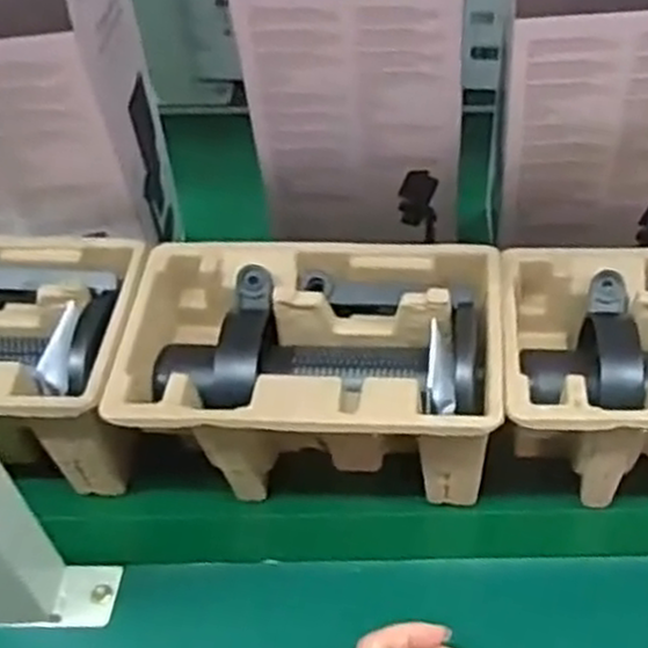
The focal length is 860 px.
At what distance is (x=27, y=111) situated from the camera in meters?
0.559

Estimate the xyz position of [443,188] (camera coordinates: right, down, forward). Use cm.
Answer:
(9.3, -10.3, 66.7)

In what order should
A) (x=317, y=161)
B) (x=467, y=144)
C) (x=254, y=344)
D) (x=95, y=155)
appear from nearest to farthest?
(x=254, y=344) < (x=95, y=155) < (x=317, y=161) < (x=467, y=144)

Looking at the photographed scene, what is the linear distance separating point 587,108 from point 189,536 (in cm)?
37.9

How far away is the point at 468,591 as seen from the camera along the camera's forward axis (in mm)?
512

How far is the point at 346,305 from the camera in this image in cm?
56.7

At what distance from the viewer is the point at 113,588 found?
1.715ft

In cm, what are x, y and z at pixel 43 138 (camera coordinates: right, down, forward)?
(-16.9, -11.2, 57.4)

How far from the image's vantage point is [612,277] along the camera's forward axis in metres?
0.540

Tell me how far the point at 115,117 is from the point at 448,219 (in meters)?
0.253

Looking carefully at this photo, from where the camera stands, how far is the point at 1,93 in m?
0.549

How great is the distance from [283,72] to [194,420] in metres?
0.248

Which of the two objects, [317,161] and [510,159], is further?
[317,161]

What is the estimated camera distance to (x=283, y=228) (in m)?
0.700

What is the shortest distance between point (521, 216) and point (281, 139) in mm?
180

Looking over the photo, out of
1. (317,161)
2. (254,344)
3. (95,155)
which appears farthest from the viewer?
(317,161)

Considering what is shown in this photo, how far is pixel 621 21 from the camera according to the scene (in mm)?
524

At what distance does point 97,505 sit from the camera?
572 mm

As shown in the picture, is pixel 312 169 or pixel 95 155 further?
pixel 312 169

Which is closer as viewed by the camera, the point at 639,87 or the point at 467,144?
the point at 639,87

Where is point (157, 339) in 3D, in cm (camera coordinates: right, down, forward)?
(-10.1, 1.1, 55.6)

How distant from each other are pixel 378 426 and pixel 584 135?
0.254m

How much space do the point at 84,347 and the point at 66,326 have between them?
22mm
